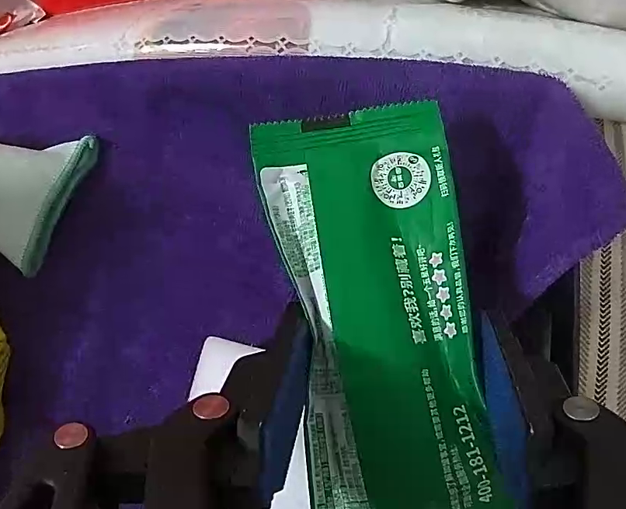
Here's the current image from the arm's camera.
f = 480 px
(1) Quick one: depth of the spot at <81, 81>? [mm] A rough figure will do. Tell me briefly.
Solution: It's roughly 194 millimeters from the lens.
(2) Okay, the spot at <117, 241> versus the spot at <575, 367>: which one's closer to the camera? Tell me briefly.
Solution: The spot at <575, 367> is in front.
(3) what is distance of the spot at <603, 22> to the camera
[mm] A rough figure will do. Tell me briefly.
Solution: Somewhere near 146 millimeters.
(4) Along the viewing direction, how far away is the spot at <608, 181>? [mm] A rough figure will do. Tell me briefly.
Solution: Close to 124 millimeters.
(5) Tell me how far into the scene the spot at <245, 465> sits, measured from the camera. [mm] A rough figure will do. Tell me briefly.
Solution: Somewhere near 76 millimeters.
